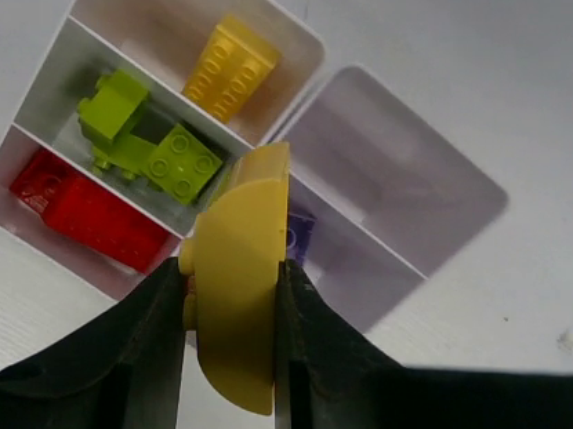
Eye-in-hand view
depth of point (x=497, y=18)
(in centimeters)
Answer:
37.0 centimeters
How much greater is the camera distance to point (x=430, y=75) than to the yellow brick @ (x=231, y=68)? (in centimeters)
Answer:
10.7 centimeters
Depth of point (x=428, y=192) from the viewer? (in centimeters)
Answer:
28.5 centimeters
